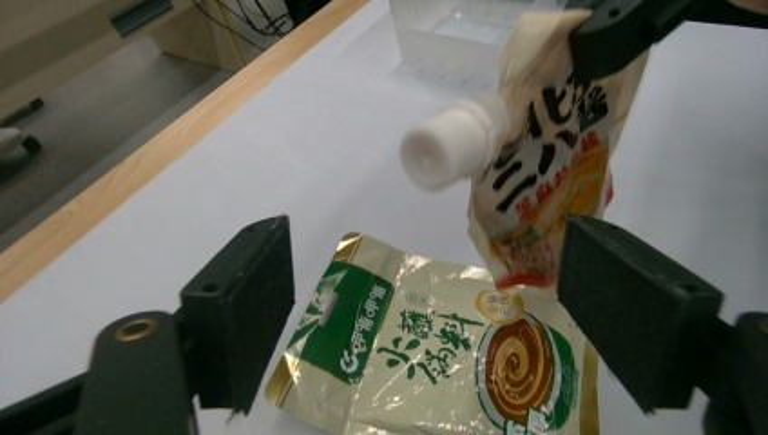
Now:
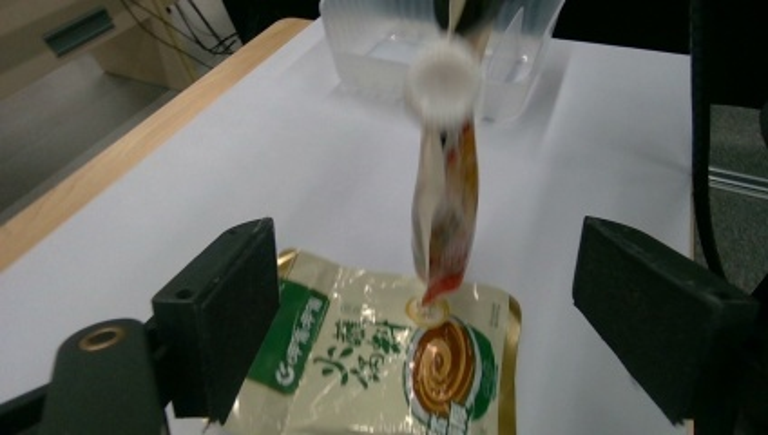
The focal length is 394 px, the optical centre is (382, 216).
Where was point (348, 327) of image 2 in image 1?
[414, 317]
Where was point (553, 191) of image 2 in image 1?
[638, 183]
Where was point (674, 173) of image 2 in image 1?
out of view
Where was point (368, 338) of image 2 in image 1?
[436, 330]
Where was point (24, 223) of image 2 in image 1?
[96, 195]
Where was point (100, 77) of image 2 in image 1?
[158, 57]
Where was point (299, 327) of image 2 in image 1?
[363, 314]
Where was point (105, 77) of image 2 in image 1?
[163, 57]
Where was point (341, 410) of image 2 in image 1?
[409, 404]
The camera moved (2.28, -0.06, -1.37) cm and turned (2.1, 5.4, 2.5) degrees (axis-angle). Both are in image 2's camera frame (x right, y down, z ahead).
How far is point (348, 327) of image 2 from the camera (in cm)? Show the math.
Match in image 1: (414, 317)
Lens distortion: small
With the camera's turn undone = (414, 317) rotated by (-2.1, -5.4, -2.5) degrees = (382, 331)
Shift in x = 382 - 348 = 34 px
Pixels from centre = 382 - 382 = 0 px
Depth = (focal length · move right - pixels from centre · move ahead) / shift = (394 · 2.28 - 0 · (-1.37)) / 34 = (898.32 - 0) / 34 = 898.32 / 34 = 26.4 cm
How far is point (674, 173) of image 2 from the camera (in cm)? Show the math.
Match in image 1: out of view, so can't triangulate
Depth ≈ 33.8 cm
